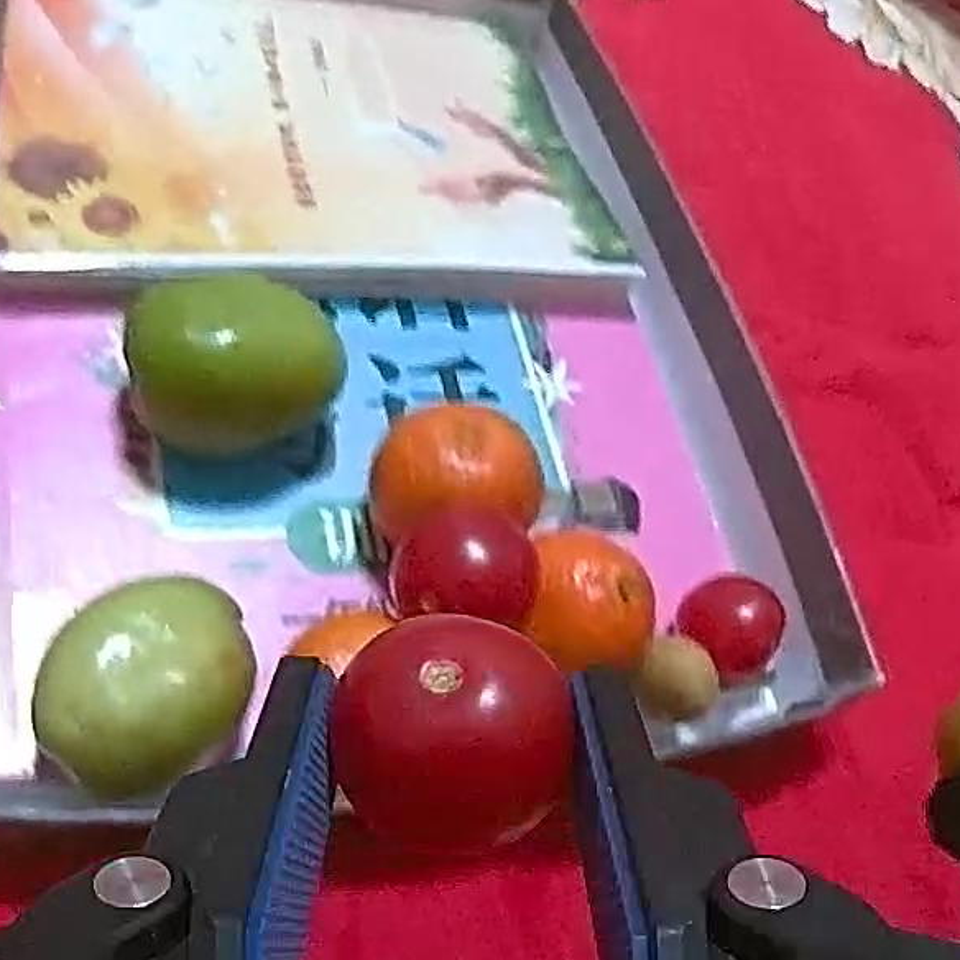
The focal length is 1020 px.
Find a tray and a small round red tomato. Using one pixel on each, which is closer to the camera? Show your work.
Tray: at (623, 360), depth ≈ 32.7 cm
Small round red tomato: at (449, 724), depth ≈ 10.5 cm
Comparison: 10.5 < 32.7
Closer to the camera: small round red tomato
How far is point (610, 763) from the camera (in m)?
0.099
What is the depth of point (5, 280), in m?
0.247
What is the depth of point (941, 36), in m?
0.631
